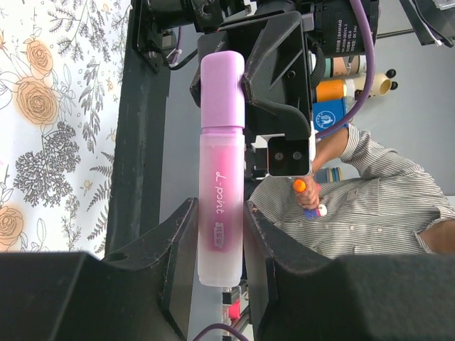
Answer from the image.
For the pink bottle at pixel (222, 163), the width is 2 cm.
